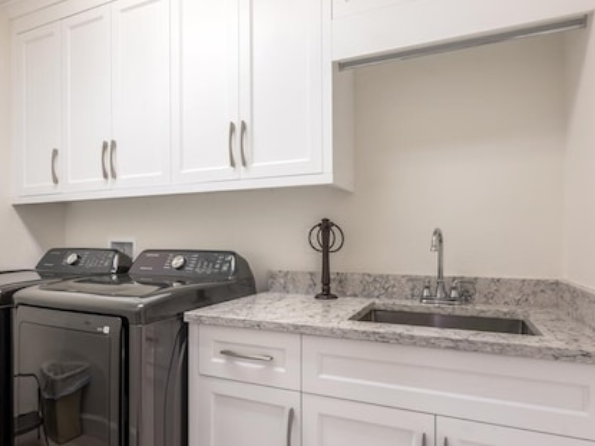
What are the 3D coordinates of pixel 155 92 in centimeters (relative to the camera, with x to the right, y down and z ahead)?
(-69, -63, 193)

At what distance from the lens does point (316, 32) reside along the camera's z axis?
1.57 metres

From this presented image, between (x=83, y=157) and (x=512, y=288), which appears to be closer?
(x=512, y=288)

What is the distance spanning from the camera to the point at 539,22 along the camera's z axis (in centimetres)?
128

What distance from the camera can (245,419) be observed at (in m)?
1.35

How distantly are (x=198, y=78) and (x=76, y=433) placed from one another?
1.52 m

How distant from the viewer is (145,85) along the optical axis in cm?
196

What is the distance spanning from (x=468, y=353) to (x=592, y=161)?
737mm

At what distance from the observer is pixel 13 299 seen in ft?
5.23

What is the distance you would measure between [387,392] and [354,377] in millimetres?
106

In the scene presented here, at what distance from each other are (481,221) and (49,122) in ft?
7.65

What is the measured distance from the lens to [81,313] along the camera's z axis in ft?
4.60

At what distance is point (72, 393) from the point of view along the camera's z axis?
140cm

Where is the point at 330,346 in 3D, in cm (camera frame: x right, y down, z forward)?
(10, 40, 125)

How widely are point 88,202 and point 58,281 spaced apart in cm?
94

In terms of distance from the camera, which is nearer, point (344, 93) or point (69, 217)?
point (344, 93)

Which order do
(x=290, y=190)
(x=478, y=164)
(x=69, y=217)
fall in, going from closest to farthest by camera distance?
(x=478, y=164) → (x=290, y=190) → (x=69, y=217)

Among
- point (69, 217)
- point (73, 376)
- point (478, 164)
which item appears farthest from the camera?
point (69, 217)

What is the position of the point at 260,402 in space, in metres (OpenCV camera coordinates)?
(-0.13, 0.61, 1.33)

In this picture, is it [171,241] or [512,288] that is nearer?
[512,288]

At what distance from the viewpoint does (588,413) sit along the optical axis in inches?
38.7

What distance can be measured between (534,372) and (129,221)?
2195 mm

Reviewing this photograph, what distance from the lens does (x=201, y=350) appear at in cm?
144
